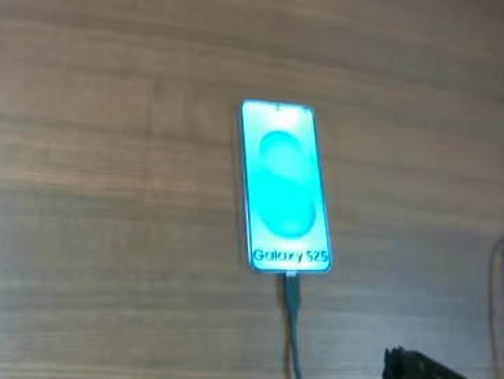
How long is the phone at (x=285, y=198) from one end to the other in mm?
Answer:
147 mm
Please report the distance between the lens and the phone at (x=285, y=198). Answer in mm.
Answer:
360 mm
